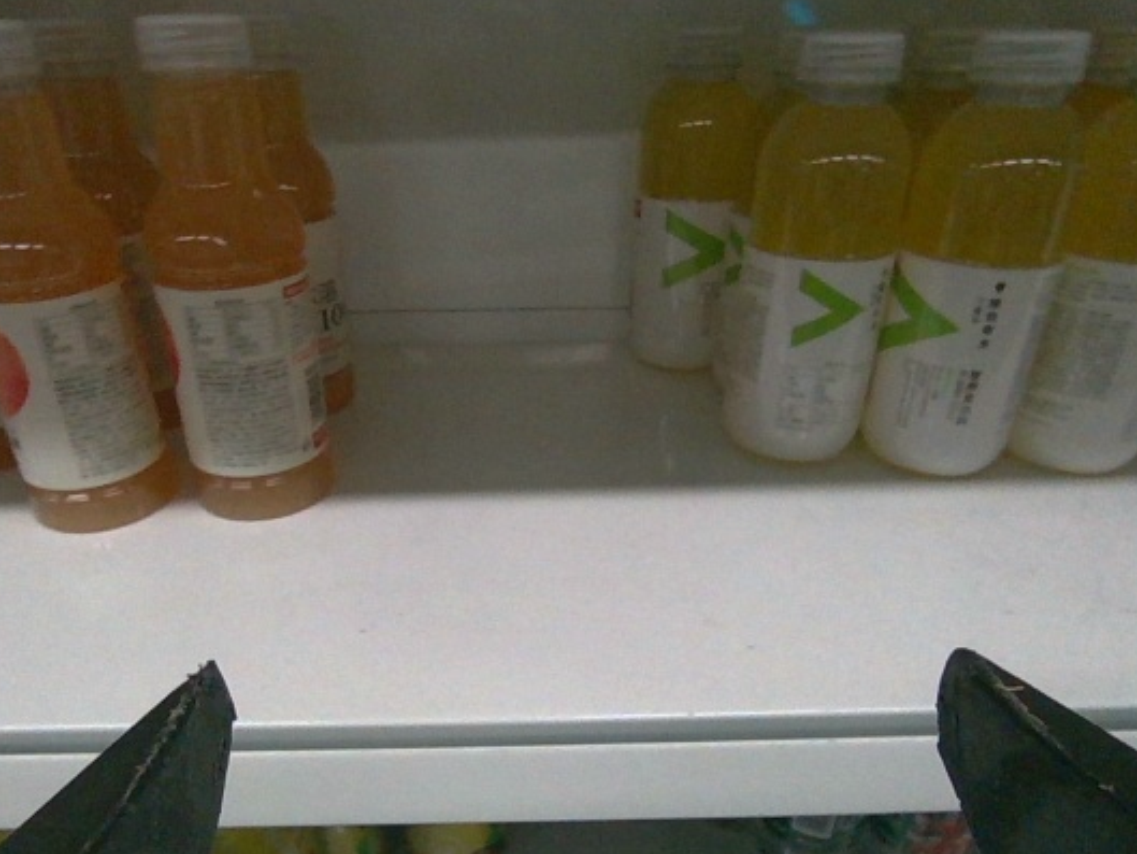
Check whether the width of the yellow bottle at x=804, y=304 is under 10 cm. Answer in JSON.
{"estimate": true}
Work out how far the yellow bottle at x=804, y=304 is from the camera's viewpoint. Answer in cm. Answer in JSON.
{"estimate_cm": 37.2}
